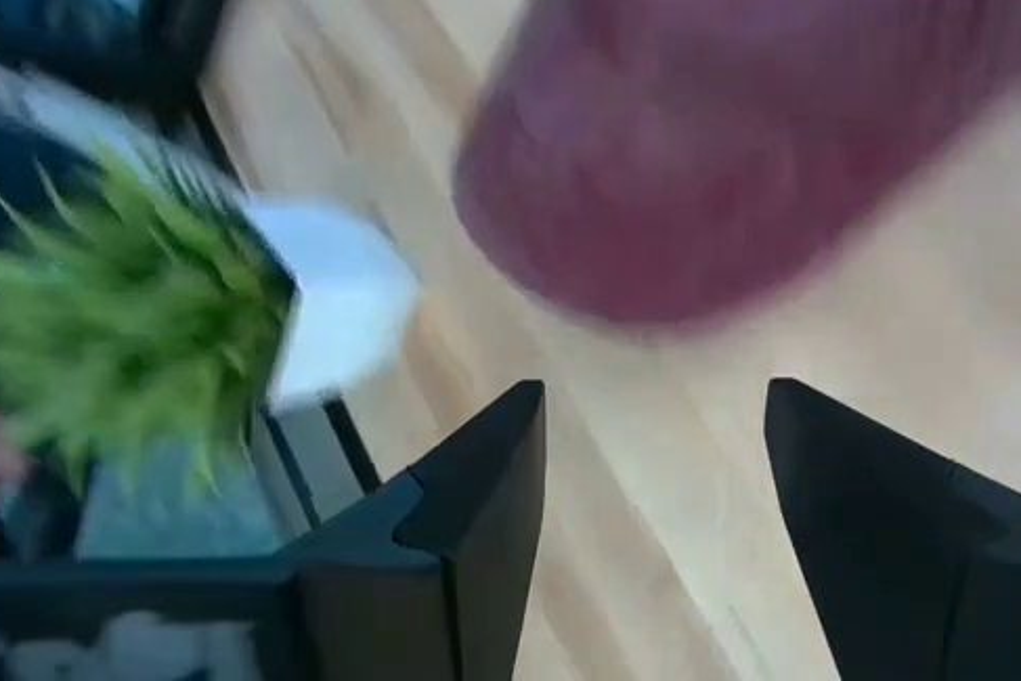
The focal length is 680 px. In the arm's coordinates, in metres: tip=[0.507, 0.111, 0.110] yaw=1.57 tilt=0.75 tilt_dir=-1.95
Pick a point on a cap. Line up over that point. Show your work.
Cap: pixel (776, 118)
Where the gripper would land: (902, 340)
Offset right in the image: about -0.038 m
Offset up in the image: about 0.066 m
Image right, in the arm's axes = (cos(yaw), sin(yaw)) = (cos(1.57), sin(1.57)) = (0.001, 1.000)
Image up, in the arm's axes = (-sin(yaw), cos(yaw)) = (-1.000, 0.001)
Move = offset right * image right + offset up * image up = -0.038 * (0.001, 1.000) + 0.066 * (-1.000, 0.001) = (-0.066, -0.038) m
Goal = tip + move = (0.507, 0.111) + (-0.066, -0.038) = (0.441, 0.073) m
Length of the move = sqrt((-0.066)^2 + (-0.038)^2) = 0.076 m
Lined up before moving (within 0.02 m)? 0.076 >= 0.02, so no
